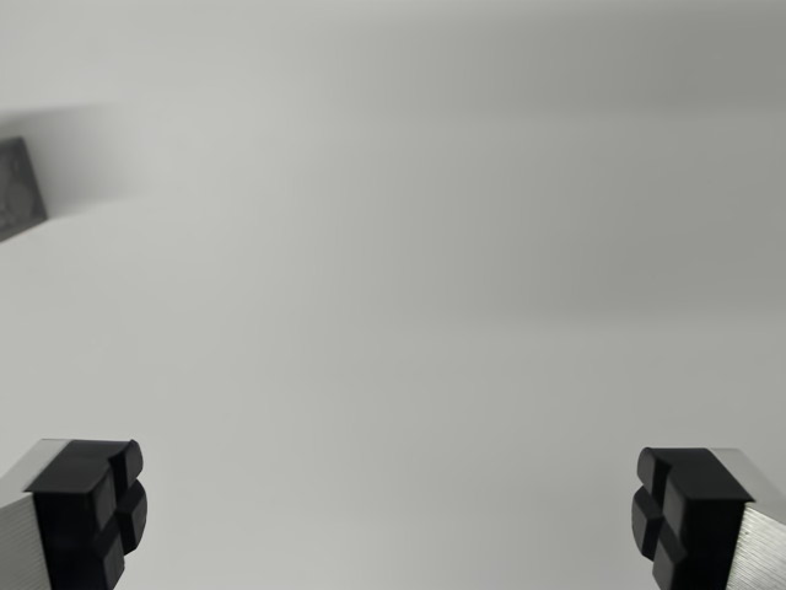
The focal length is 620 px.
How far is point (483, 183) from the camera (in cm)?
38.8
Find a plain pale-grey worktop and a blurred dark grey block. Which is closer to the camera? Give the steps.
Plain pale-grey worktop: at (405, 307), depth ~ 41.6 cm
Blurred dark grey block: at (17, 186), depth ~ 37.0 cm
Compare the depths: 37.0 < 41.6
Closer: blurred dark grey block
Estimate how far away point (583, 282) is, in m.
0.410
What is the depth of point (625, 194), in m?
0.391
